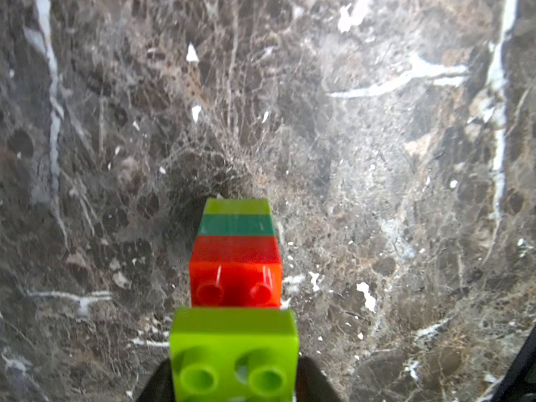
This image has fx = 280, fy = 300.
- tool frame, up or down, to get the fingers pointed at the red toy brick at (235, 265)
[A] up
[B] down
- [A] up
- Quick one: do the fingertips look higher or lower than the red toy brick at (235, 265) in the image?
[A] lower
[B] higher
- [A] lower
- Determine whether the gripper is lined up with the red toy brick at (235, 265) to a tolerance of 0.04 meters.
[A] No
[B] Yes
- [B] Yes
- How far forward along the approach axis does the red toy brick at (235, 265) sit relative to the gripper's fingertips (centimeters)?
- 2.0 centimeters.
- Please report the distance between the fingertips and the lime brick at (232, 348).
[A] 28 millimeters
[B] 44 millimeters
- [A] 28 millimeters
